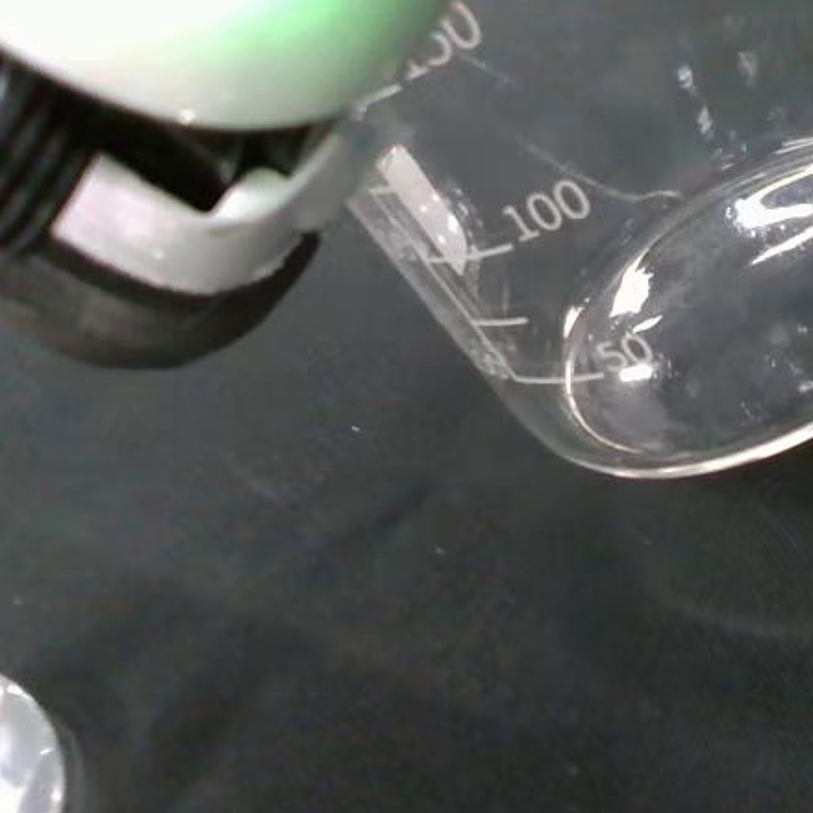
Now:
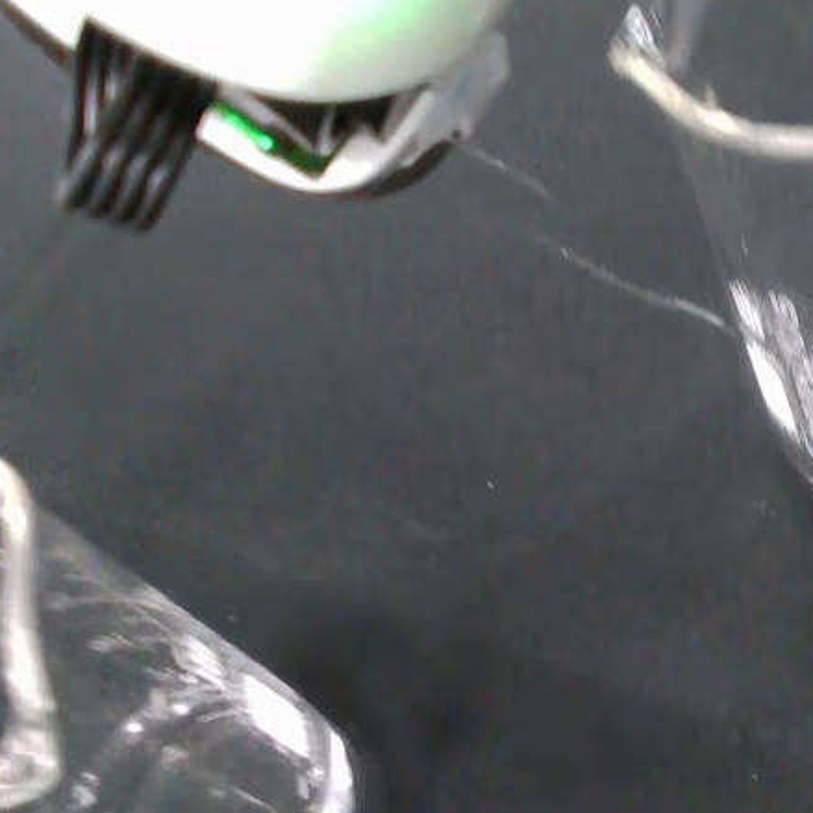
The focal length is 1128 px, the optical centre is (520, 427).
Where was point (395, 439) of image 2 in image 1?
[267, 384]
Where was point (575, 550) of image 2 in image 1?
[426, 509]
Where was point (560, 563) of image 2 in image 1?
[403, 526]
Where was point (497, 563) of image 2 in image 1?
[329, 527]
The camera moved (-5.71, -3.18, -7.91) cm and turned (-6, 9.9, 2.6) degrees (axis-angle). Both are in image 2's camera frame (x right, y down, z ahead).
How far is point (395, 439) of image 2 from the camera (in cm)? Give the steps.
In image 1: (267, 384)
Lens distortion: small
Corrected for the turn = (267, 384) rotated by (6, -9.9, -2.6) degrees = (44, 276)
Shift in x = 44 - 395 = -351 px
Pixels from centre = 44 - 520 = -476 px
Depth = (focal length * move right - pixels from centre * move ahead) / shift = (1128 * (-5.71) - (-476) * (-7.91)) / (-351) = (-6440.88 - 3765.16) / (-351) = -10206.04 / (-351) = 29.1 cm
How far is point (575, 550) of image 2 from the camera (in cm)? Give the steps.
In image 1: (426, 509)
Lens distortion: small
Corrected for the turn = (426, 509) rotated by (6, -9.9, -2.6) degrees = (226, 400)
Shift in x = 226 - 575 = -349 px
Pixels from centre = 226 - 520 = -294 px
Depth = (focal length * move right - pixels from centre * move ahead) / shift = (1128 * (-5.71) - (-294) * (-7.91)) / (-349) = (-6440.88 - 2325.54) / (-349) = -8766.42 / (-349) = 25.1 cm
